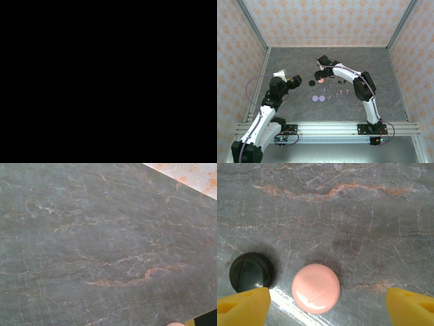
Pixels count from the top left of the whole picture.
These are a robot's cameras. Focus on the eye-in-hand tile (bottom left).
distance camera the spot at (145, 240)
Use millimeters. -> 421 millimeters
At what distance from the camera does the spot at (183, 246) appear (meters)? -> 0.458 meters
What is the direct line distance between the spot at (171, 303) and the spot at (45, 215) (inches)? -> 8.4 inches
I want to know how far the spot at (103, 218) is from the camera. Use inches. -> 16.1 inches
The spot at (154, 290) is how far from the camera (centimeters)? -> 36.7 centimeters
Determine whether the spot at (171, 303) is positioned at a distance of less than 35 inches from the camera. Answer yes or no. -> Yes
